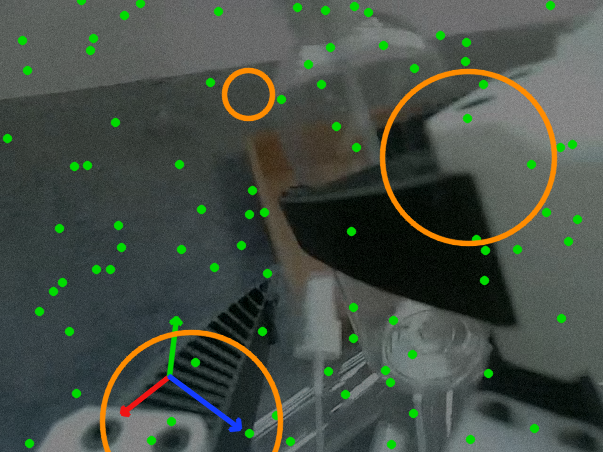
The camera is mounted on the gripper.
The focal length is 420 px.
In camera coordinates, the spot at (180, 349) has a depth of 9.7 cm.
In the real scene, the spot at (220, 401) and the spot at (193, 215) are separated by 24.8 cm, point to point.
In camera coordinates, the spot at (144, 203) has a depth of 32.9 cm.
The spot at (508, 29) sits 46.7 cm from the camera.
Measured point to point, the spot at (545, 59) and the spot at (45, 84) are 49.5 cm apart.
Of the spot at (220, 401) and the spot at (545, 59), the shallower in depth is the spot at (220, 401).
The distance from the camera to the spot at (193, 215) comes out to 32.0 cm.
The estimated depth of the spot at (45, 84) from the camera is 41.2 cm.
